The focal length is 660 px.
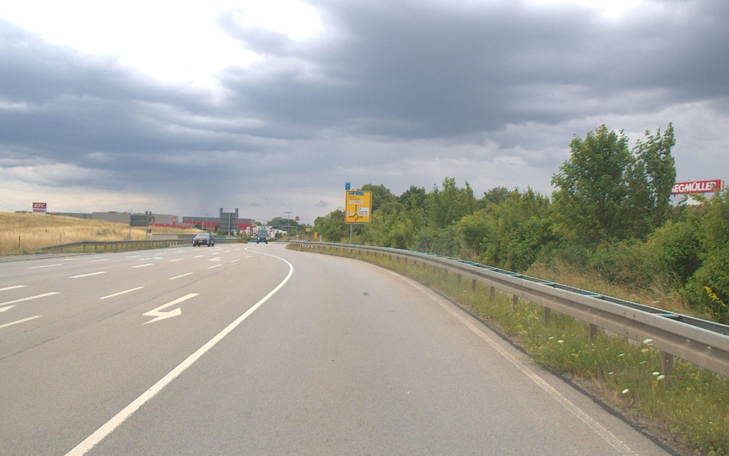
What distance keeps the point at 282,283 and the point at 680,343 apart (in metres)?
14.5

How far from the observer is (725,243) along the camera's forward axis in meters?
12.6

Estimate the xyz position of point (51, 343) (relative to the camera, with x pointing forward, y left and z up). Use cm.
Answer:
(894, 424, -149)

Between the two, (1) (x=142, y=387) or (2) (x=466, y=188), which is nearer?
(1) (x=142, y=387)

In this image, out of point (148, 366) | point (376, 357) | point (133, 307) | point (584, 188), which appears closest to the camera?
point (148, 366)

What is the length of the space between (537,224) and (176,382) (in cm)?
2053

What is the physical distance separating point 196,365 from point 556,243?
19.3 metres

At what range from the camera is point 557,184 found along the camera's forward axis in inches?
907

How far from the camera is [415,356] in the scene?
26.5 ft

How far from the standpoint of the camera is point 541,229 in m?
25.2

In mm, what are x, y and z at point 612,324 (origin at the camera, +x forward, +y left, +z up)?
(7256, -2724, -1007)

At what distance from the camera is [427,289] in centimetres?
1741

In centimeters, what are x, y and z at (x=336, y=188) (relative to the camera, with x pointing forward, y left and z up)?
(5867, 250, 336)

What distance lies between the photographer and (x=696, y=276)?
12.9 metres

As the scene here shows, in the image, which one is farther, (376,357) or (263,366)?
(376,357)

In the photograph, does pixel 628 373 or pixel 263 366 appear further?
pixel 263 366

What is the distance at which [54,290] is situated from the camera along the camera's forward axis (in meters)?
16.5

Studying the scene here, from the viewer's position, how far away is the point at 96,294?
15.7 m

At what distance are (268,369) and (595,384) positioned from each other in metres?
3.45

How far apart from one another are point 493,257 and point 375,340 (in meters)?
20.2

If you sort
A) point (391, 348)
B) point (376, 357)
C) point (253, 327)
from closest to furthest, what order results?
point (376, 357) < point (391, 348) < point (253, 327)

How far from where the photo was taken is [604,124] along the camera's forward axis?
22.5m

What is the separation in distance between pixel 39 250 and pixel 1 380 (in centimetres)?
3965
